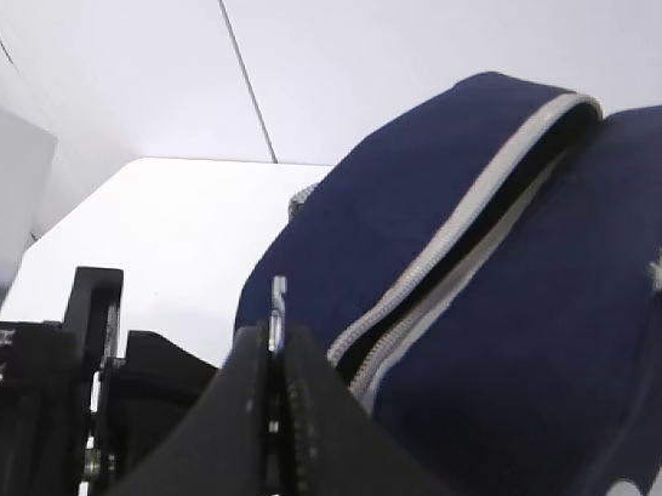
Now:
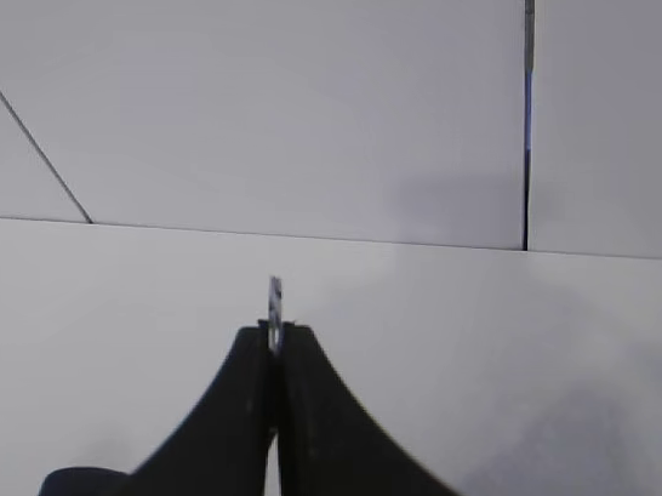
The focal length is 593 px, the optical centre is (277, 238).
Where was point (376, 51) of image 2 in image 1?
out of view
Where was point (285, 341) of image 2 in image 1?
on the gripper
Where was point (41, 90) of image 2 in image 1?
[272, 37]
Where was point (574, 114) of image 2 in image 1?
out of view
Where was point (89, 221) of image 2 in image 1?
[273, 160]
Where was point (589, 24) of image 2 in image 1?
out of view
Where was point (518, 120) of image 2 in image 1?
out of view
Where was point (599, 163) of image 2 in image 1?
out of view
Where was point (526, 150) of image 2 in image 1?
out of view
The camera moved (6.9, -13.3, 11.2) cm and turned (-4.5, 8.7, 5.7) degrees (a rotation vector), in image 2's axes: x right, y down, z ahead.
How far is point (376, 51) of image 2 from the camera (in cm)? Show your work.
In image 1: out of view, so can't triangulate
Depth by eye ≈ 36.1 cm
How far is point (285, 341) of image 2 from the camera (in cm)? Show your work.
In image 1: it moves with the camera, so can't triangulate
Depth by eye ≈ 10.7 cm
